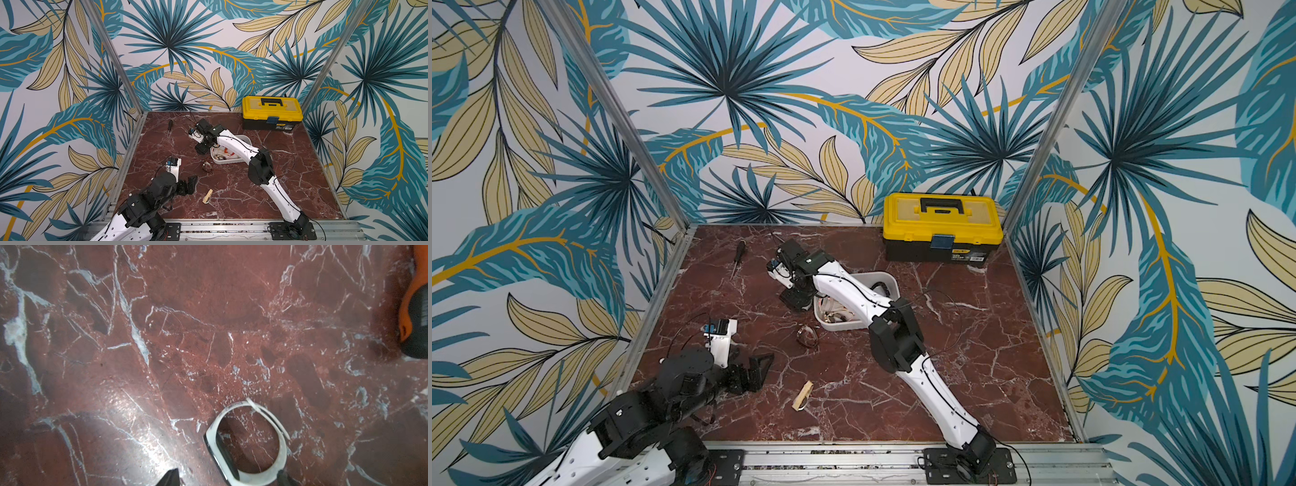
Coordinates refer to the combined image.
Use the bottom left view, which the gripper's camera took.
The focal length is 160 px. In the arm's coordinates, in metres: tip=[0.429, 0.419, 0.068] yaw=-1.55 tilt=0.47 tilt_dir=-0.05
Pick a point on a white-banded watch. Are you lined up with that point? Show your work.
White-banded watch: pixel (219, 458)
Where the gripper would land: (224, 455)
Gap right in the picture: about -0.003 m
Gap up in the picture: about -0.002 m
Picture right, in the arm's axes = (cos(yaw), sin(yaw)) = (cos(-1.55), sin(-1.55)) = (0.021, -1.000)
Picture up, in the arm's axes = (-sin(yaw), cos(yaw)) = (1.000, 0.021)
Move = gap right * picture right + gap up * picture up = -0.003 * (0.021, -1.000) + (-0.002) * (1.000, 0.021) = (-0.002, 0.003) m
Goal = tip + move = (0.429, 0.419) + (-0.002, 0.003) = (0.427, 0.422) m
Length of the move = sqrt((-0.002)^2 + 0.003^2) = 0.004 m
Lined up (within 0.02 m)? 0.004 < 0.02, so yes
